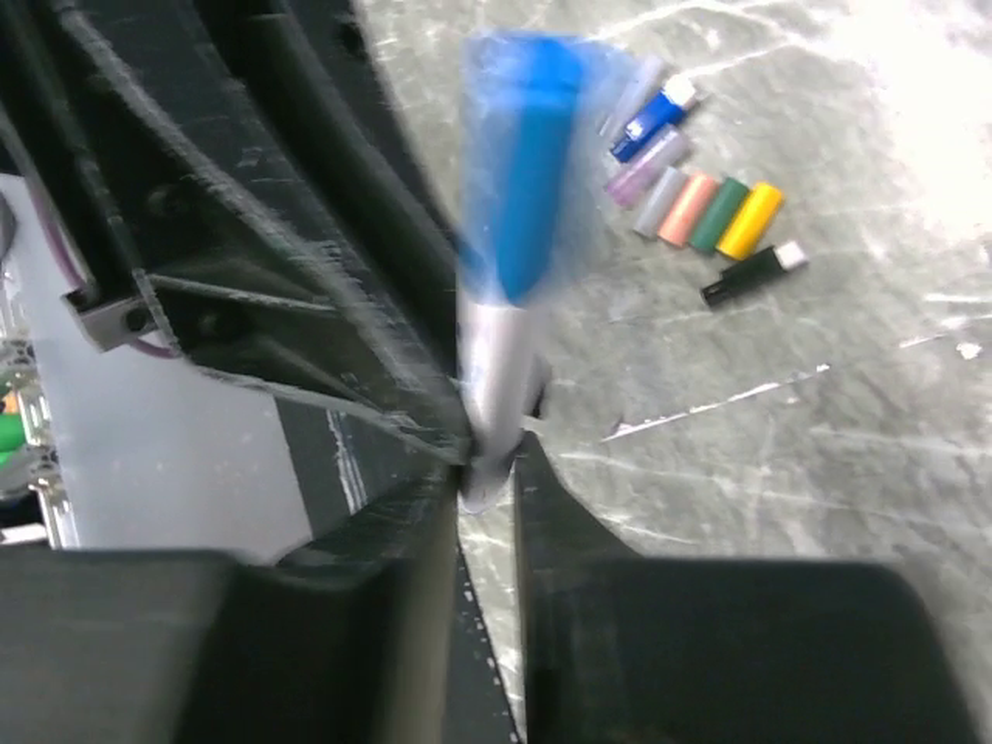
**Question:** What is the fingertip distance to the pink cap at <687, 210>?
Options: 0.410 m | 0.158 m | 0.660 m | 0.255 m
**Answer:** 0.158 m

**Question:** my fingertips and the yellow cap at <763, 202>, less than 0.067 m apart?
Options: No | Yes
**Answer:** No

